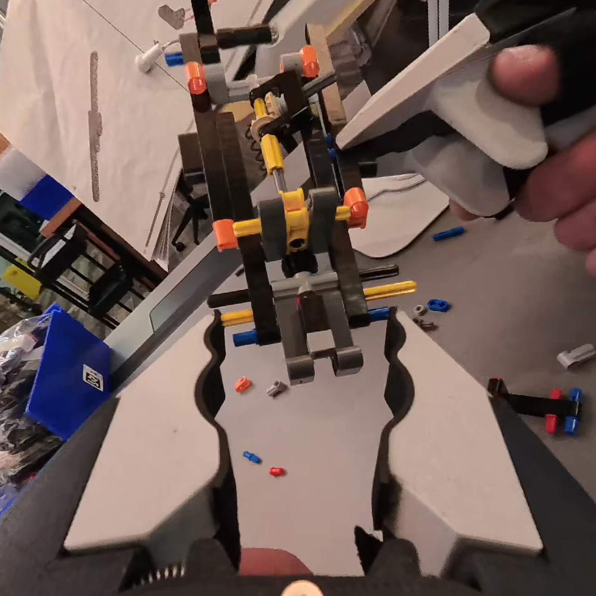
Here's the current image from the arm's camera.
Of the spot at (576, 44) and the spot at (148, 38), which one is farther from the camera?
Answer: the spot at (148, 38)
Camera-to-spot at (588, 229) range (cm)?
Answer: 16.7 centimetres
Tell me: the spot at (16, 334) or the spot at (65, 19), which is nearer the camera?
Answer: the spot at (65, 19)
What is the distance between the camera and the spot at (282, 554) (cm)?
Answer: 18.8 centimetres
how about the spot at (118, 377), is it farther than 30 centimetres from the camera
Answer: yes
